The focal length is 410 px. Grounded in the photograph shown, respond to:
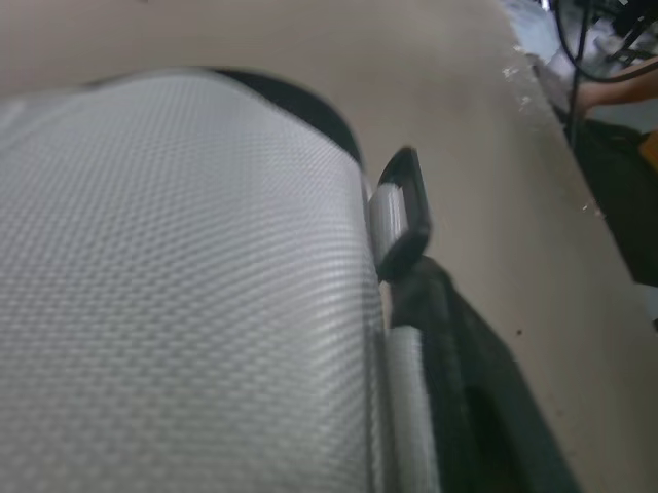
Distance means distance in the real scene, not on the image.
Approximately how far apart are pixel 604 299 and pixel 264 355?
0.583ft

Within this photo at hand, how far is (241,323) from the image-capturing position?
0.068 meters

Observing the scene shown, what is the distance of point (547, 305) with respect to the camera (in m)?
0.168

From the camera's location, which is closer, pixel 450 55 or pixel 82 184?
pixel 82 184

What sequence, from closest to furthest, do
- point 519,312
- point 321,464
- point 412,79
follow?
point 321,464
point 519,312
point 412,79

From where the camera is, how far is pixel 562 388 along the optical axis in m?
0.143

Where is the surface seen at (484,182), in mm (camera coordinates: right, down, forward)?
(81, -33, 213)

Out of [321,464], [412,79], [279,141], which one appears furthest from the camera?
[412,79]

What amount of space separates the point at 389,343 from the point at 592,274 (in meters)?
0.167

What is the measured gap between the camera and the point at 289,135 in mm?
88

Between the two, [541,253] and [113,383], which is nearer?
[113,383]

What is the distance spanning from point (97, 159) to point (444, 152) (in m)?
0.182

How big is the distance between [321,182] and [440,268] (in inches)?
1.17

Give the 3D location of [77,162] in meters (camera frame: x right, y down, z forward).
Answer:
(-0.047, -0.015, 0.074)

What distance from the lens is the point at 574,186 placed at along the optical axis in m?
0.239

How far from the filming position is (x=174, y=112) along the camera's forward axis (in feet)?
0.264

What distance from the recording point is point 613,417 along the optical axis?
0.141m

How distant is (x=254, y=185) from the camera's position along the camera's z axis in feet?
0.242

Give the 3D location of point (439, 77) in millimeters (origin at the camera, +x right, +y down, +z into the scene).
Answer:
(74, -115, 276)

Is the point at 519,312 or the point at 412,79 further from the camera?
the point at 412,79

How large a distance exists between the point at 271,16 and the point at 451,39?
0.520 feet

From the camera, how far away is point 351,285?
0.243 feet

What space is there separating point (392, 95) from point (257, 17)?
96 mm
